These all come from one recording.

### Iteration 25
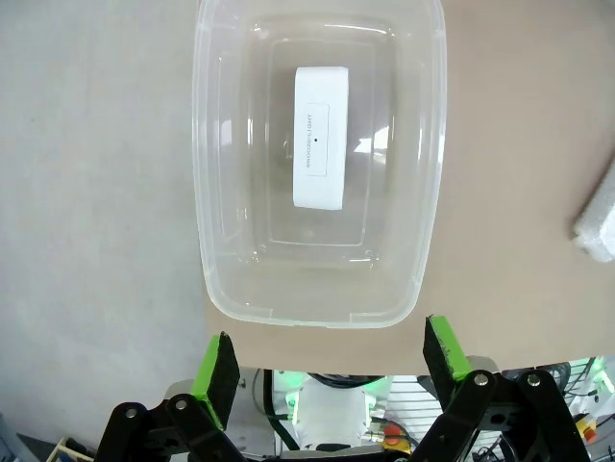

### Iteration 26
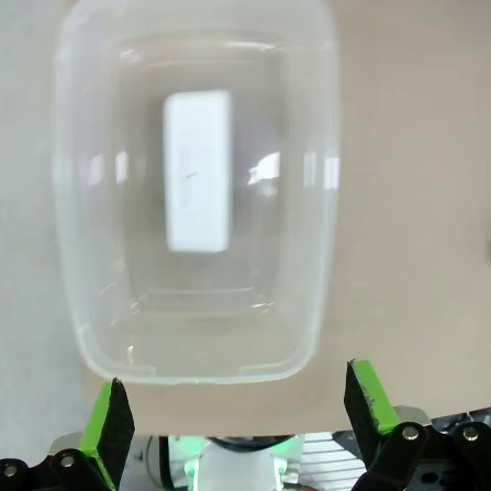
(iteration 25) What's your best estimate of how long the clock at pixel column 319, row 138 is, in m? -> 0.134
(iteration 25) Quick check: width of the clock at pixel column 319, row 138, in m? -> 0.048
